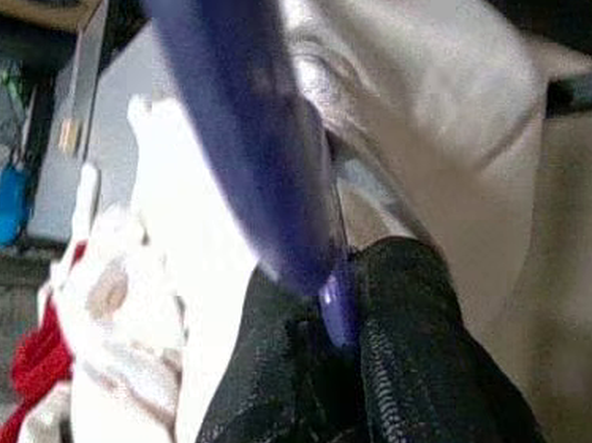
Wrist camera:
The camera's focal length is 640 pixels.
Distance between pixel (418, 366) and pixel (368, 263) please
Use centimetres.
Roughly 2 centimeters
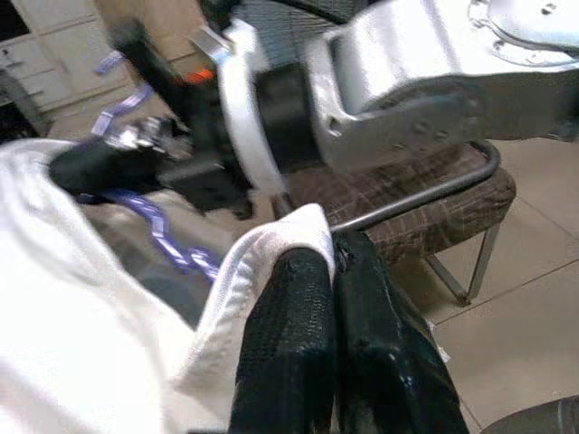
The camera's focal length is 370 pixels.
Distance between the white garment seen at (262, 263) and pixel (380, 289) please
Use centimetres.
Roughly 3 centimeters
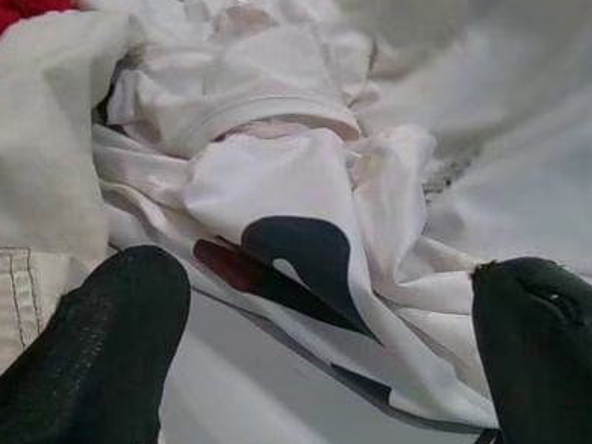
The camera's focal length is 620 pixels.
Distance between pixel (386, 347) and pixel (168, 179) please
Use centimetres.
Roughly 13 centimeters
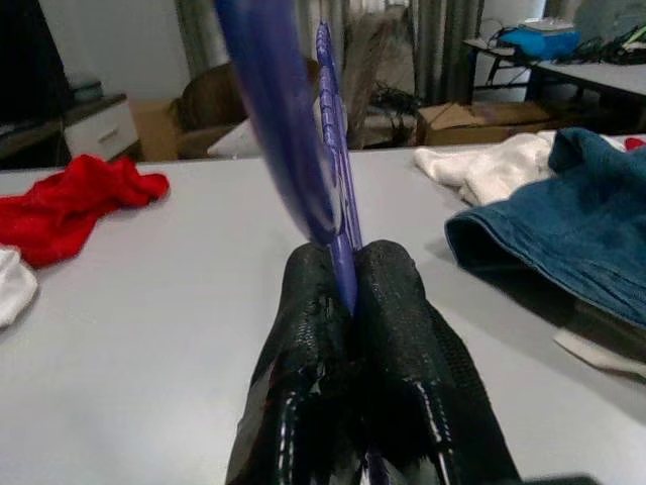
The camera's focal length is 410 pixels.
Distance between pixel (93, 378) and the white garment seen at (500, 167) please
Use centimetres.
Roughly 50 centimeters
